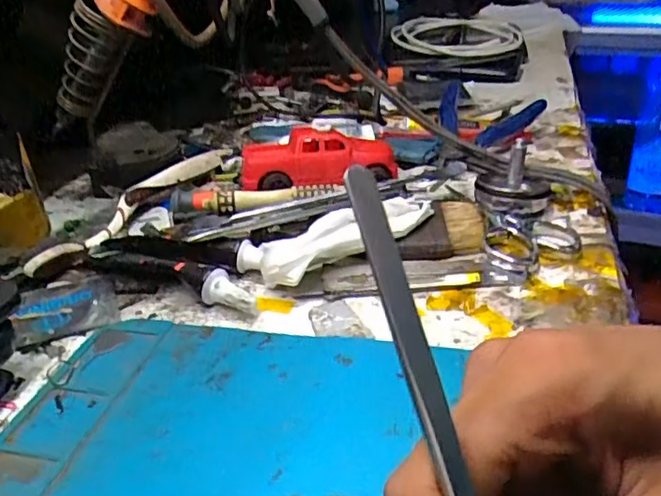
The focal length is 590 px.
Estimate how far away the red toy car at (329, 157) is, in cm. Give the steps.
Edge pixels: (241, 162), (392, 149)
Real size ≈ 9.2 cm
Size in the image = sqrt((392 - 241)^2 + (162 - 149)^2) = 152 px
Distance from the camera = focal length * real size / size in the image = 590 * 9.2 / 152 = 35.7 cm
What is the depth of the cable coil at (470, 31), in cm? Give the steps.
Edge pixels: (389, 34), (523, 40)
Real size ≈ 15.0 cm
Size in the image = sqrt((523 - 389)^2 + (40 - 34)^2) = 134 px
Distance from the camera = focal length * real size / size in the image = 590 * 15.0 / 134 = 66.0 cm
